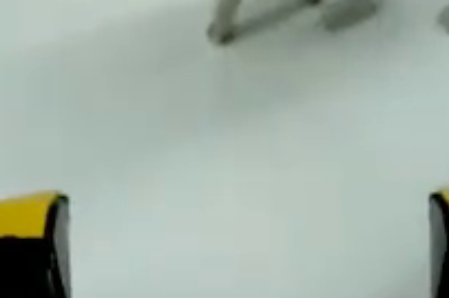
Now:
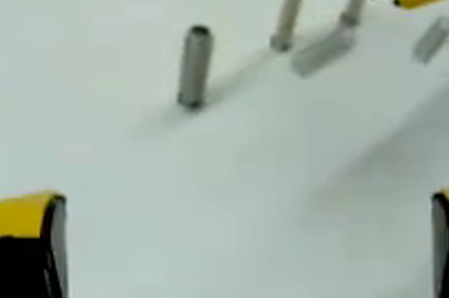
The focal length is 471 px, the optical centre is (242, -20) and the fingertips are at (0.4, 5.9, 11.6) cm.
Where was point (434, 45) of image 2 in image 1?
out of view
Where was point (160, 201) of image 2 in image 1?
[179, 145]
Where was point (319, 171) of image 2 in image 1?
[339, 133]
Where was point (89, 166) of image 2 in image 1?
[109, 113]
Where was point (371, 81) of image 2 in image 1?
[395, 46]
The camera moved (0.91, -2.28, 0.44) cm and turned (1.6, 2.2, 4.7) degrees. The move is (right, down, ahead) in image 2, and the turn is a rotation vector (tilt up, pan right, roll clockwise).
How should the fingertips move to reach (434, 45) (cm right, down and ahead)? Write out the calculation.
Match in image 1: out of view, so can't triangulate
Estimated depth ≈ 33.6 cm
Right of the camera ≈ 14.7 cm
Down from the camera ≈ 5.0 cm
From the fingertips = (right, down, depth) − fingertips = (14.7, 5.0, 33.6) − (0.4, 5.9, 11.6) = (14.3, -0.9, 22.0) cm
Between the fingers? no
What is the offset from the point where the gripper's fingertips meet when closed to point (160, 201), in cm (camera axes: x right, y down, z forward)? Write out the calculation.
Match in image 1: (179, 145)
Lens distortion: too large to triangulate
Estimated depth ≈ 21.4 cm
Right of the camera ≈ -4.1 cm
Down from the camera ≈ 11.1 cm
From the fingertips = (right, down, depth) − fingertips = (-4.1, 11.1, 21.4) − (0.4, 5.9, 11.6) = (-4.5, 5.2, 9.8) cm
Between the fingers? no
